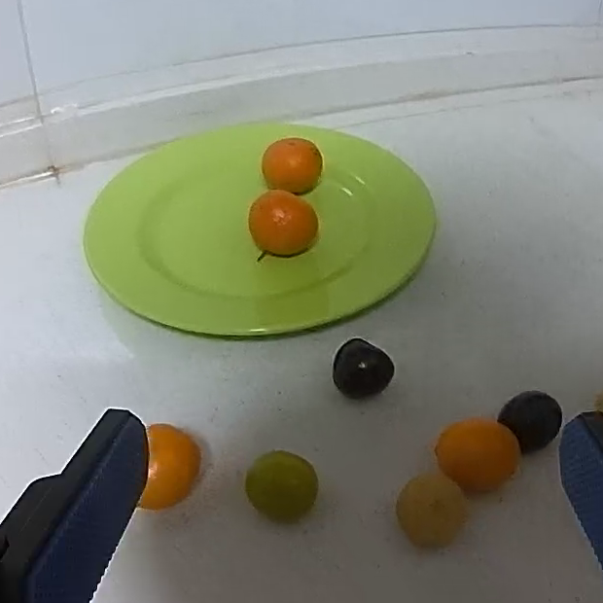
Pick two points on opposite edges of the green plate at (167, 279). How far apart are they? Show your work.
True size ≈ 21.7 cm
Opposite edges: (83, 255), (434, 205)
Size in the image = √((434 - 83)² + (255 - 205)²) = 355 px
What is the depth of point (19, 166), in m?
0.42
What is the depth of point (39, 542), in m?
0.07
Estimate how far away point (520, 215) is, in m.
0.41
